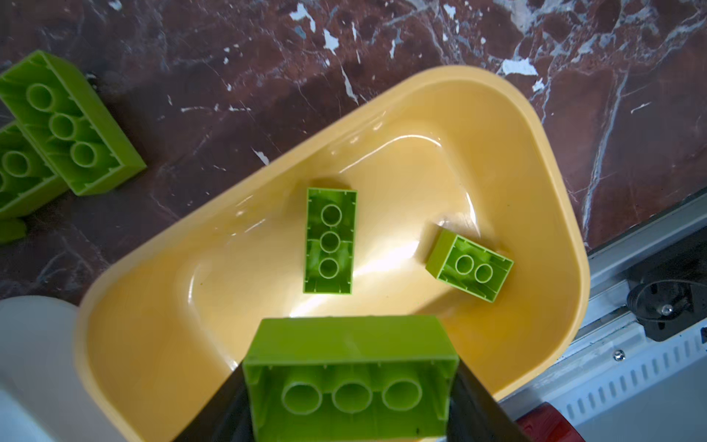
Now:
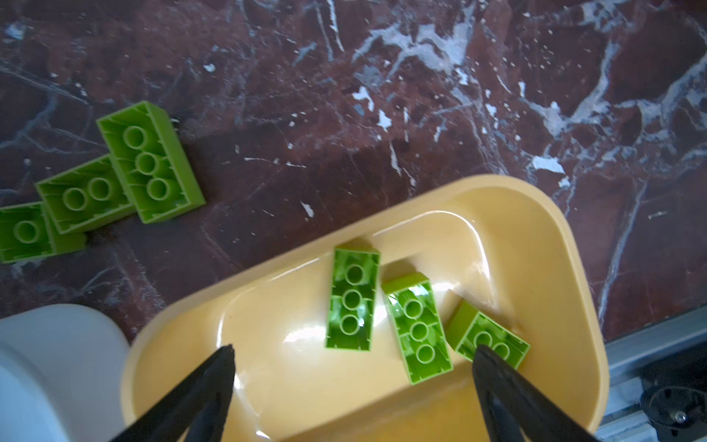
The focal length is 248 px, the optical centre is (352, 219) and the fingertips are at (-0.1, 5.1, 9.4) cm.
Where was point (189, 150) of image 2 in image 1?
[115, 109]
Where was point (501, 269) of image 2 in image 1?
[477, 189]
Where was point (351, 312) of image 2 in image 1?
[329, 255]
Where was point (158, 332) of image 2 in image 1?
[107, 293]
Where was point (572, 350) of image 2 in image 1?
[555, 261]
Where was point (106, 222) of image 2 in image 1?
[41, 203]
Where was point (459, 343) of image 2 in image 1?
[440, 270]
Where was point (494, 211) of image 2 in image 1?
[460, 121]
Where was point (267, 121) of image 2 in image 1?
[197, 61]
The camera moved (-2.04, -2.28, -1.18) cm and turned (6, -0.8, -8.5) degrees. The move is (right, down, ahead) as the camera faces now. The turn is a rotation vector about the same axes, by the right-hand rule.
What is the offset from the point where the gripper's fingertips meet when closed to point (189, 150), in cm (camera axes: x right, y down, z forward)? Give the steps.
Match in image 1: (115, 109)
Lens distortion: small
With the camera's turn undone = (115, 109) rotated by (-6, 0.8, 8.5) degrees = (148, 109)
Shift in x = 148 − 189 = -41 px
Pixels from centre = 148 − 352 = -204 px
Depth = (focal length × move right − pixels from centre × move ahead) ÷ shift = (248 × (-2.04) − (-204) × (-1.18)) ÷ (-41) = (-505.92 − 240.72) ÷ (-41) = -746.64 ÷ (-41) = 18.2 cm
Right of the camera ≈ -11.9 cm
Down from the camera ≈ -4.8 cm
From the fingertips = (right, down, depth) − fingertips = (-11.9, -4.8, 18.2) − (-0.1, 5.1, 9.4) = (-11.8, -9.9, 8.8) cm
Is that point where the fingertips would close? no
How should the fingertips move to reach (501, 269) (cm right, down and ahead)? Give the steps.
Match in image 1: (477, 189)
Lens distortion: small, but non-square pixels can throw off triangulation
Depth ≈ 18.5 cm
Right of the camera ≈ 11.1 cm
Down from the camera ≈ 3.4 cm
From the fingertips = (right, down, depth) − fingertips = (11.1, 3.4, 18.5) − (-0.1, 5.1, 9.4) = (11.2, -1.7, 9.1) cm
Is that point where the fingertips would close? no
